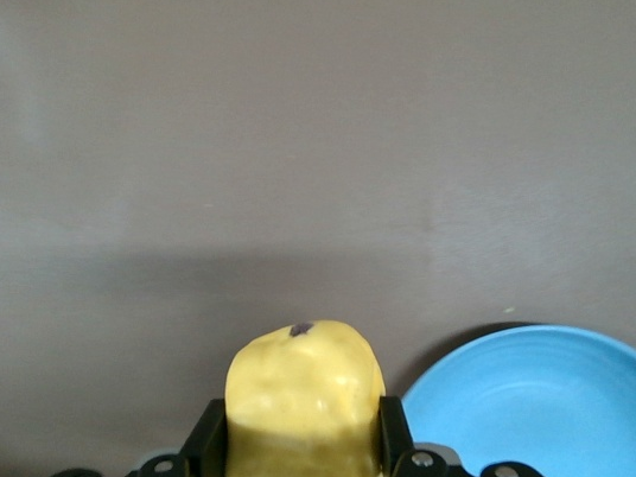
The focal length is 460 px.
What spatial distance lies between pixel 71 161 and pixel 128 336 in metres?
0.13

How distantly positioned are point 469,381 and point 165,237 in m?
0.22

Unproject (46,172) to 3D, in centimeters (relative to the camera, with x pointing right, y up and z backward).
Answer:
(-18.8, 4.6, -32.5)

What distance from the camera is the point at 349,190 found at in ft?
0.99

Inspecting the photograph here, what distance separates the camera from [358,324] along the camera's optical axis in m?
0.30

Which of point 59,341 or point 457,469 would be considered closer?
point 457,469

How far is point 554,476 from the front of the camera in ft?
0.90

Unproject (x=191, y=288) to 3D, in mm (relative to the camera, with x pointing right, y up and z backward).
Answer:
(-85, -34, -311)

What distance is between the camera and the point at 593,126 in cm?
28.7

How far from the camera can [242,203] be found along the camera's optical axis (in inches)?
12.19

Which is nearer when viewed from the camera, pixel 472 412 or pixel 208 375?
pixel 472 412

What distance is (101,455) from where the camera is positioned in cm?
31.2

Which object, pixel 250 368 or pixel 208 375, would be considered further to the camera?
pixel 208 375

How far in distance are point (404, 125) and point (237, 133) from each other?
11.0cm

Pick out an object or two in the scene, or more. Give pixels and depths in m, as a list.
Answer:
- plate (558, 418): 0.276 m
- gripped potato (299, 423): 0.138 m

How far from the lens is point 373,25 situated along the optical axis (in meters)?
0.30

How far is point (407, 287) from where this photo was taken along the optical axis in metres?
0.30

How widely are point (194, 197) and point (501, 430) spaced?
249mm
